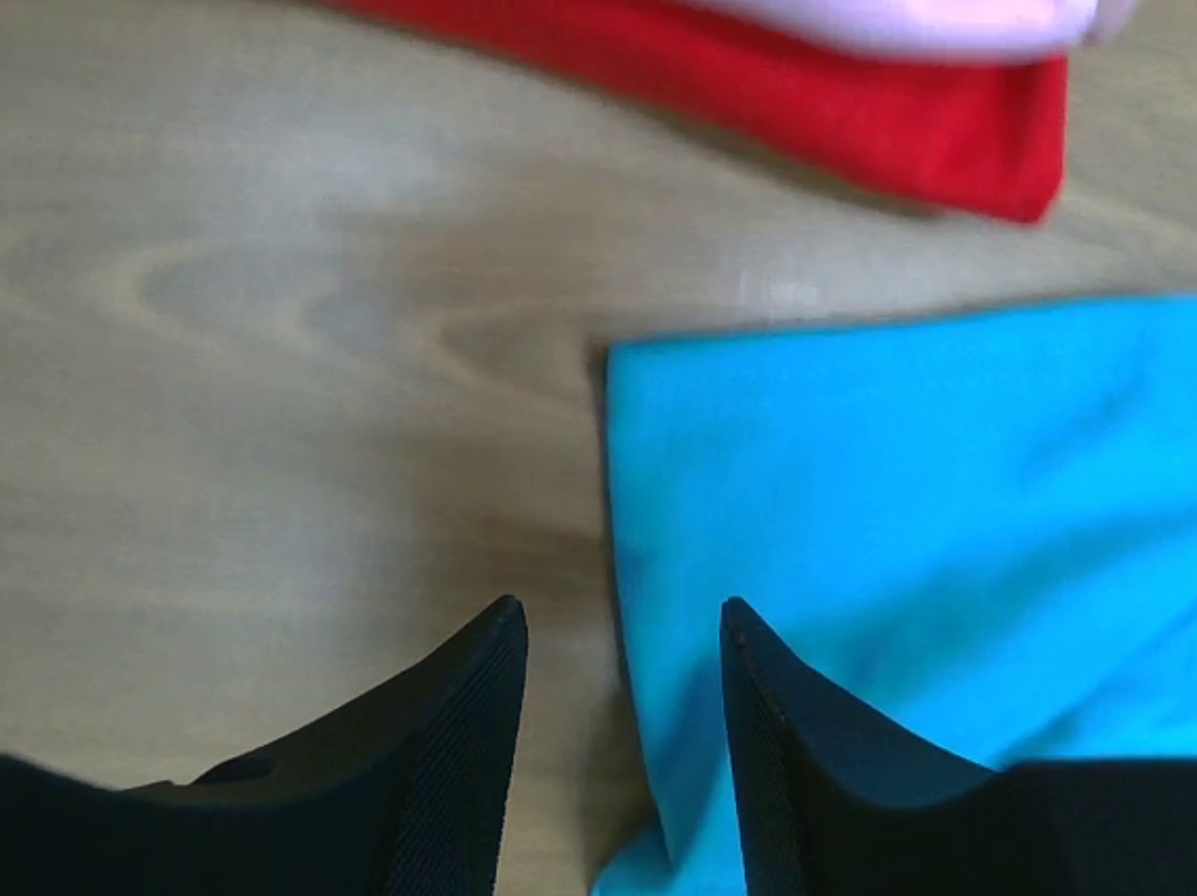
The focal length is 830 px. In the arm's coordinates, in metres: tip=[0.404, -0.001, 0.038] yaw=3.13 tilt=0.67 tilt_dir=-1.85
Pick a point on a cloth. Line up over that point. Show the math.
Cloth: at (1023, 524)
Where the gripper would land: (601, 582)
Gap right in the picture ≈ 0.091 m
Gap up in the picture ≈ 0.009 m
Picture right, in the arm's axes = (cos(yaw), sin(yaw)) = (cos(3.13), sin(3.13)) = (-1.000, 0.012)
Picture up, in the arm's axes = (-sin(yaw), cos(yaw)) = (-0.012, -1.000)
Move = gap right * picture right + gap up * picture up = 0.091 * (-1.000, 0.012) + 0.009 * (-0.012, -1.000) = (-0.091, -0.008) m
Goal = tip + move = (0.404, -0.001) + (-0.091, -0.008) = (0.313, -0.009) m
Length of the move = sqrt((-0.091)^2 + (-0.008)^2) = 0.091 m
Lined up to begin with (within 0.02 m)? 0.091 >= 0.02, so no
